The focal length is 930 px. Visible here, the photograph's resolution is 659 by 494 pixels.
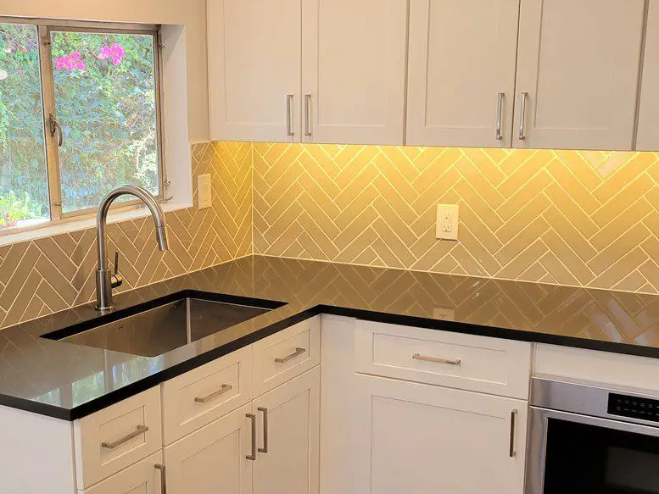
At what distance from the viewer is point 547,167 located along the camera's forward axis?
10.3 feet

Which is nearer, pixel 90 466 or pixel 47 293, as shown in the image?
pixel 90 466

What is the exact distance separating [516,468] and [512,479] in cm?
4

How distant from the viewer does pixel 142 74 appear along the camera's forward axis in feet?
10.5

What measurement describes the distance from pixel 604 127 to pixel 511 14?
0.42m

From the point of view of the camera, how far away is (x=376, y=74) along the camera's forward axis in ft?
10.0

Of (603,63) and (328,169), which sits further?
(328,169)

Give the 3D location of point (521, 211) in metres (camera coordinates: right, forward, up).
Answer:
(0.63, 3.21, 0.11)

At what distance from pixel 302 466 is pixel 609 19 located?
5.21 feet

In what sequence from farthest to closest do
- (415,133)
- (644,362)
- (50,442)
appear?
(415,133), (644,362), (50,442)

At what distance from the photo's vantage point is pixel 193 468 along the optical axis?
2385 millimetres

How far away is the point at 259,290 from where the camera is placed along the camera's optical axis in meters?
3.07

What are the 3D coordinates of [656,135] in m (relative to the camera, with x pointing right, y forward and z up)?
(0.90, 2.71, 0.30)

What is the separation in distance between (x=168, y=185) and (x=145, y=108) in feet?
0.92

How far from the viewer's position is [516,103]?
2866 mm

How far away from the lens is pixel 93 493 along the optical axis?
2.01m

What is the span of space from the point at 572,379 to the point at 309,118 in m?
1.22

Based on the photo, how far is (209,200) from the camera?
3393mm

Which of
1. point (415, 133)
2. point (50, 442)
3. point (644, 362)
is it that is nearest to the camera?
point (50, 442)

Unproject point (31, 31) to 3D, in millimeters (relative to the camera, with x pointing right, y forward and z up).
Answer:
(-870, 2690, 629)

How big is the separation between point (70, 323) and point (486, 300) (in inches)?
50.8

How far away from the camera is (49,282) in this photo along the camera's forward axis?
106 inches

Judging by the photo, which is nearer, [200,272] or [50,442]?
[50,442]
